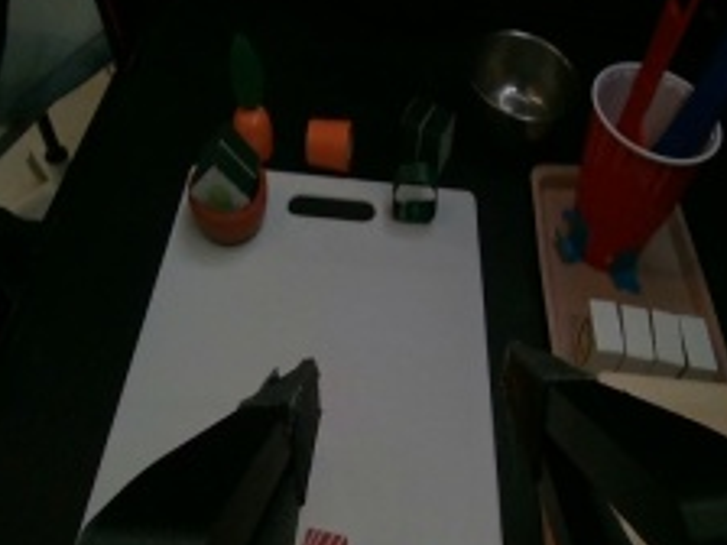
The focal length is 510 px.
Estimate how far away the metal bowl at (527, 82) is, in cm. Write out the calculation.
Actual size ~ 10.4 cm
Opposite edges: (477, 57), (565, 105)
Size in pixels = sqrt((565 - 477)**2 + (105 - 57)**2) = 100 px
Distance = focal length * actual size / size in pixels = 510 * 10.4 / 100 = 53.0 cm
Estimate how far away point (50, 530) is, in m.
0.32
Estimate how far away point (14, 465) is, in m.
0.34
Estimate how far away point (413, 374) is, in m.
0.40
